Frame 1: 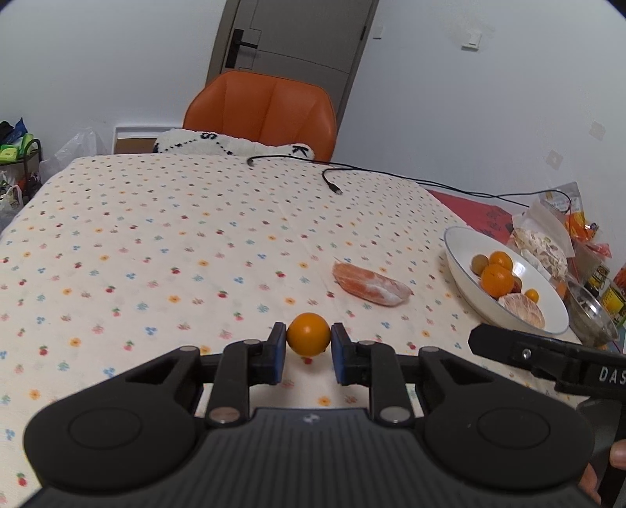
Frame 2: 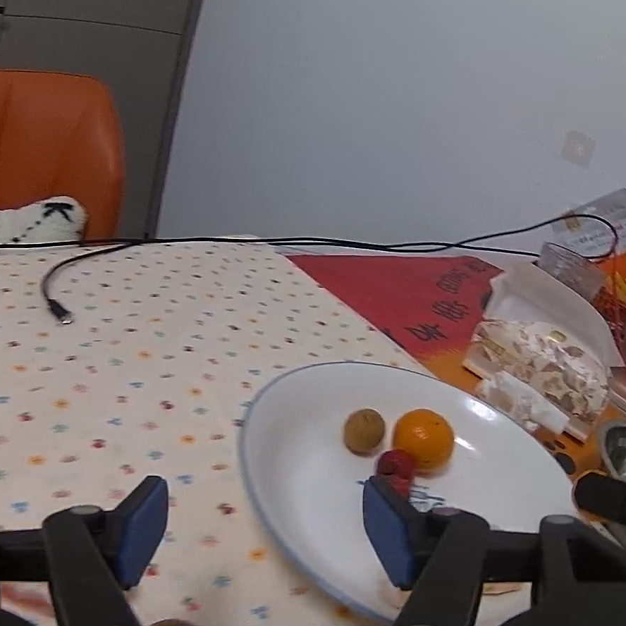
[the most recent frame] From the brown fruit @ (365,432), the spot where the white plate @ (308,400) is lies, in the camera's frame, 0.033 m left, 0.018 m up and 0.011 m forward.
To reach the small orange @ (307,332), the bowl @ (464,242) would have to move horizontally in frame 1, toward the left.
